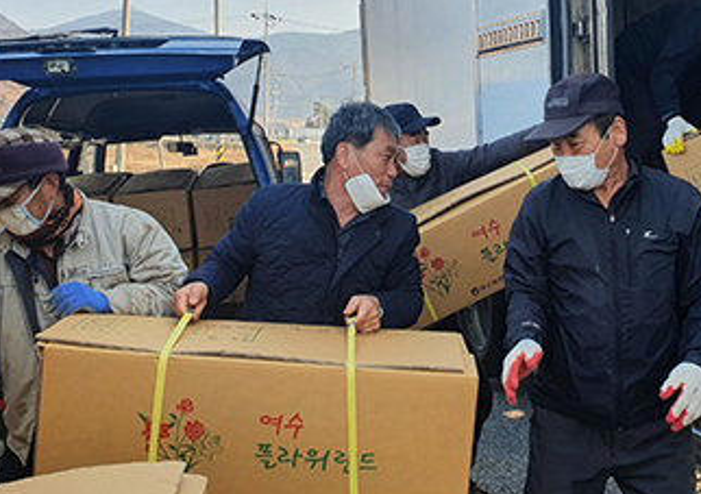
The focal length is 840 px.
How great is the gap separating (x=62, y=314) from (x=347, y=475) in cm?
92

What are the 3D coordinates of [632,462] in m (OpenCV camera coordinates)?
(0.74, 0.56, 2.16)

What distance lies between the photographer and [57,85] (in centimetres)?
379

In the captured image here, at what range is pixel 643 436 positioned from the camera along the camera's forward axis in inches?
84.6

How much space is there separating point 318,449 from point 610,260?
0.91 meters

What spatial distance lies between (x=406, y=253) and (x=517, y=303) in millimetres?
413

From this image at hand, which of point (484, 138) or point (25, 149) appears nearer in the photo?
point (25, 149)

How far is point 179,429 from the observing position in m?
1.89

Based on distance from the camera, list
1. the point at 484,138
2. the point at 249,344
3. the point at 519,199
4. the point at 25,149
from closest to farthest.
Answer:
the point at 249,344, the point at 25,149, the point at 519,199, the point at 484,138

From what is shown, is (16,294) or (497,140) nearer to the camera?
(16,294)

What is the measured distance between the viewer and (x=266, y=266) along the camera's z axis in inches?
98.5

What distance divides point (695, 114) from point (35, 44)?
337 centimetres

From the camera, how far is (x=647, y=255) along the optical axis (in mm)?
2139

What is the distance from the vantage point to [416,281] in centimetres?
258

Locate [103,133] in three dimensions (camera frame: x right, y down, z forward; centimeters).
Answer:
(-152, -71, 535)

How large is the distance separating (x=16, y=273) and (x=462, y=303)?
1.83m

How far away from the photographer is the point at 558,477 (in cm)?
223

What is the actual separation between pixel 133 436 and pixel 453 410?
70 cm

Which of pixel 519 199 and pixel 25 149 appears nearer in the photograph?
pixel 25 149

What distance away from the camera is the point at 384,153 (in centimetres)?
246

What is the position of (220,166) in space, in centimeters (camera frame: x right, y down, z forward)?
(-77, -49, 510)

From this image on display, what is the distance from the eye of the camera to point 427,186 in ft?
12.9

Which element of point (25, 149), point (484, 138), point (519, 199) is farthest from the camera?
point (484, 138)
